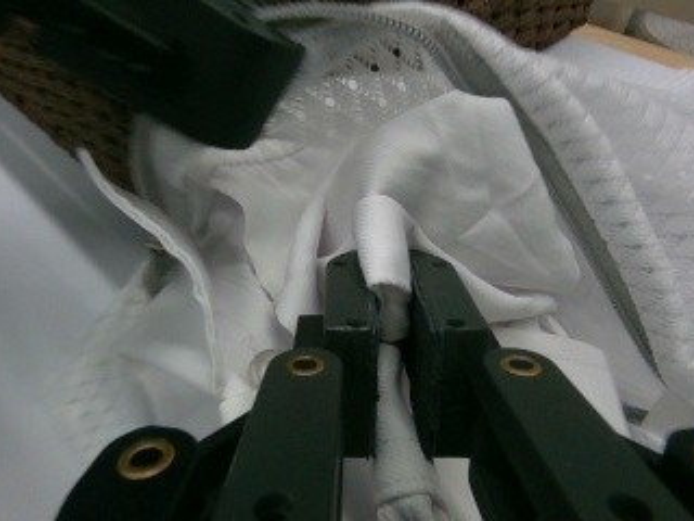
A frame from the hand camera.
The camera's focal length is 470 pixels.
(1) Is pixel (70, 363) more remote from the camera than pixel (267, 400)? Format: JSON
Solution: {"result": true}
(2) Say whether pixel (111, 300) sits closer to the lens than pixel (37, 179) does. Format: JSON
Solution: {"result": true}
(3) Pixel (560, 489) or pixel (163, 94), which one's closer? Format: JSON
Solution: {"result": "pixel (560, 489)"}
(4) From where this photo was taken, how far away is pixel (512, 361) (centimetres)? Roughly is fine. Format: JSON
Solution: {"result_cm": 7}
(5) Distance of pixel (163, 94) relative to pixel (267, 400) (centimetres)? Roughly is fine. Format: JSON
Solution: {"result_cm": 5}
